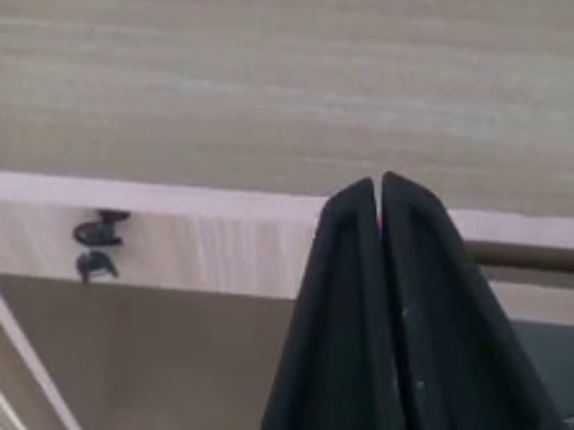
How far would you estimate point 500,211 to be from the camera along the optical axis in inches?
19.14

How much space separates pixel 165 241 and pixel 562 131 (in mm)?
268

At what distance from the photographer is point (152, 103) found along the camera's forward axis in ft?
1.753

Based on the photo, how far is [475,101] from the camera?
1.772ft

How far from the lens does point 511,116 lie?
53.3 cm

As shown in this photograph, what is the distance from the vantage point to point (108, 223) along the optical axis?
540mm

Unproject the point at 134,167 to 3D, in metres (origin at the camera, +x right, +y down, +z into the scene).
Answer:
(-0.090, -0.027, 0.503)

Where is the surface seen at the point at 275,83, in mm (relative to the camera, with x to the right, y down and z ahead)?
(-7, -84, 547)

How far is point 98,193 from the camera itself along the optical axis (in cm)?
50.5

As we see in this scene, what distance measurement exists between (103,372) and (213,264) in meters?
0.490

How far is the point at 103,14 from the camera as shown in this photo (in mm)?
586

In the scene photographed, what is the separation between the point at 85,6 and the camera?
1.933 ft

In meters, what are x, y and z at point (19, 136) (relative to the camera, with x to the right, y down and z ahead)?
(-0.163, -0.047, 0.517)

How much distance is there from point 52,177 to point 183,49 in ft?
0.422

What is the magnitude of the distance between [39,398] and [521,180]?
2.037 ft

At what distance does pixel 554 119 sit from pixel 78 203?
0.986 ft

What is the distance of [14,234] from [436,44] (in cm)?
31.6

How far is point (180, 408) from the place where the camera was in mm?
1063
